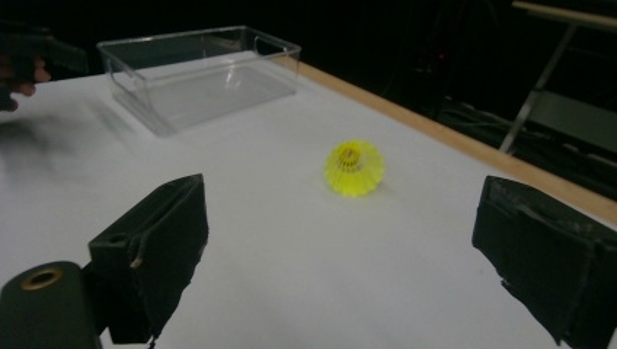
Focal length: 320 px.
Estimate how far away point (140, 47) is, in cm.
47.4
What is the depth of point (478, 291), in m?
0.267
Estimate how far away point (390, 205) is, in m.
0.344
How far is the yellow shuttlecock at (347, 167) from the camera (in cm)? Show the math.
Physical span ≈ 6.3 cm
Edge pixels: (325, 167), (383, 167)
Span in pixels = 383 − 325 = 58 px
Distance from the camera = focal length × physical span / span in pixels = 320 × 6.3 / 58 = 34.8 cm
